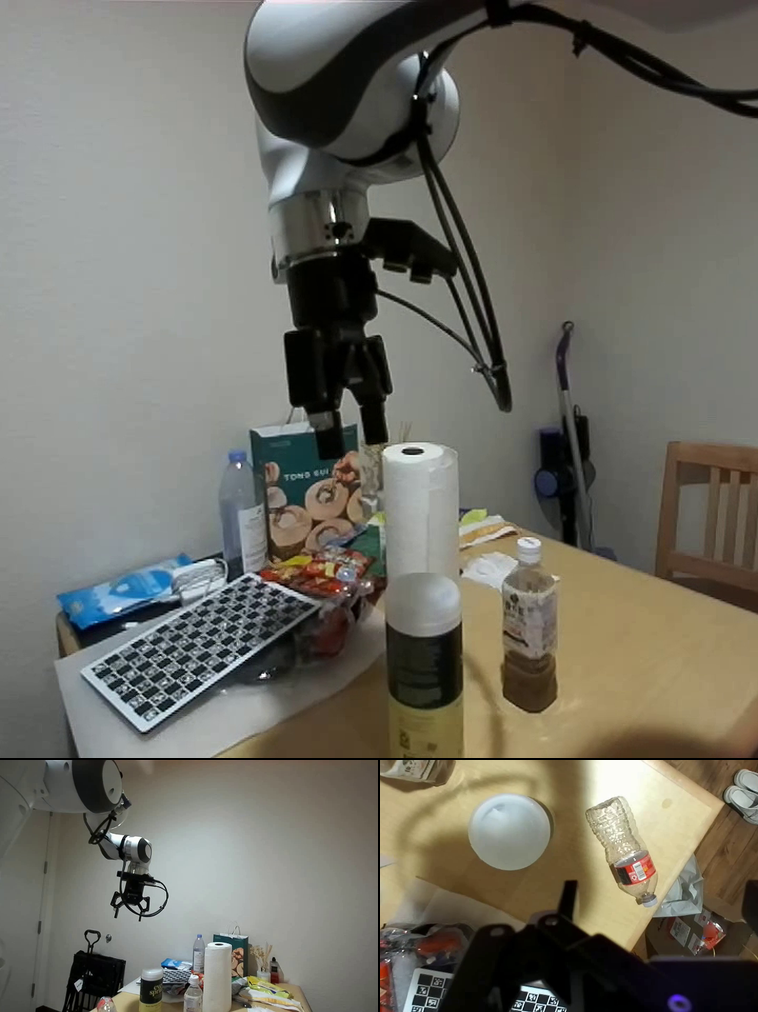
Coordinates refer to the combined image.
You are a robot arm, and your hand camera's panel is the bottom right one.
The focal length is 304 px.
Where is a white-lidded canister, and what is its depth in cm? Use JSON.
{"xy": [509, 832], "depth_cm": 32.6}
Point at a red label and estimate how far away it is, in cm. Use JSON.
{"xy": [635, 868], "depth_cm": 52.1}
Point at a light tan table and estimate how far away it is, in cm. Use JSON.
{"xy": [679, 806], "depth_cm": 56.5}
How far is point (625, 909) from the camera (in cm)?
59.2
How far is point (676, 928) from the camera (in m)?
1.22
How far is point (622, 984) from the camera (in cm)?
7.8
